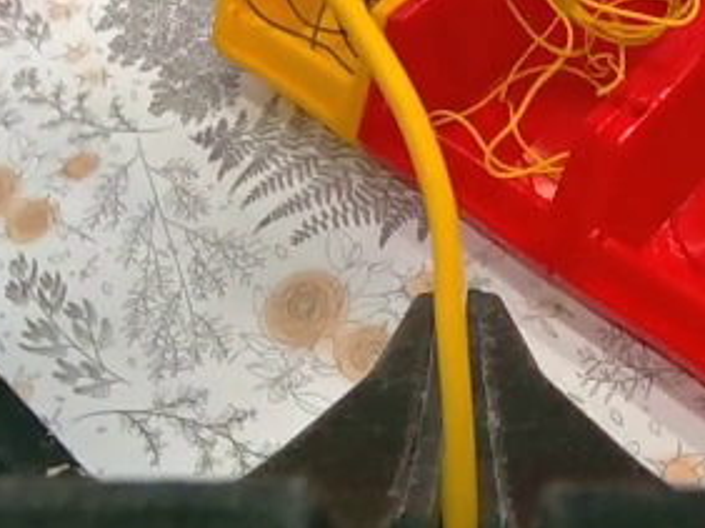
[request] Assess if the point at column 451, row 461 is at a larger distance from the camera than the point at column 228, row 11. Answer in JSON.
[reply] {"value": false}
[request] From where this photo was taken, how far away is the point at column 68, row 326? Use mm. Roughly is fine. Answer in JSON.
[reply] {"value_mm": 494}
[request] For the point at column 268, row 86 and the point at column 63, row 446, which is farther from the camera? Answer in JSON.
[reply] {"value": "point at column 268, row 86"}
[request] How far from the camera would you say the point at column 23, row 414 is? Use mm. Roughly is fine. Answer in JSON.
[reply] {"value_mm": 485}
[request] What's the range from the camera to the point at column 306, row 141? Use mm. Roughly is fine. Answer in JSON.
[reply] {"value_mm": 514}
